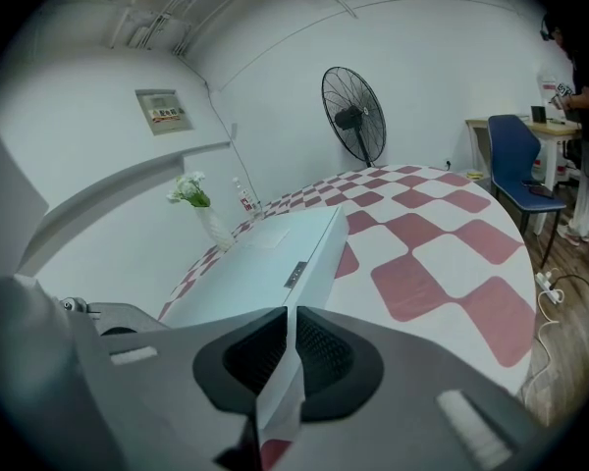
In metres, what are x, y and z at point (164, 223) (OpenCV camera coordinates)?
(-0.977, -0.093, 0.904)

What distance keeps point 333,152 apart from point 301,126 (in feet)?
1.336

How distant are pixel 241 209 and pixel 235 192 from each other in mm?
190

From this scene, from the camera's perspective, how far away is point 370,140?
3.317 ft

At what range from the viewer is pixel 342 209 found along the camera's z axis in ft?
0.847

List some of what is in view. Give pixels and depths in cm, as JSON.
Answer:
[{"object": "standing fan", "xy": [355, 115], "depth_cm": 88.2}, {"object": "small rectangular fitting", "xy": [295, 274], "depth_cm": 15.4}]

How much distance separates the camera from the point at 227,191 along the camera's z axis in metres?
1.375

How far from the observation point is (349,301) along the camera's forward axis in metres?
0.162

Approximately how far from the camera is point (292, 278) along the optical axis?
0.499 feet

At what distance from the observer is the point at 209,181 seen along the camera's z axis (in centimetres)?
121.5

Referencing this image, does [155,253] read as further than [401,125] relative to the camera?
No

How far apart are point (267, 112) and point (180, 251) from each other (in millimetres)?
1548

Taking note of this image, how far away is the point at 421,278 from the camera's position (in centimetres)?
13.6

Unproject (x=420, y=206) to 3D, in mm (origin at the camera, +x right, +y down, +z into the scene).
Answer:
(238, -54, 230)

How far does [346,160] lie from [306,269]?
1.503m

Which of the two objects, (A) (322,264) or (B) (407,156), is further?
(B) (407,156)

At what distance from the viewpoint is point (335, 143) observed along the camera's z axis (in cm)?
128.4

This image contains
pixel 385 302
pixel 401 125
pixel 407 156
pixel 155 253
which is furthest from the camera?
pixel 407 156
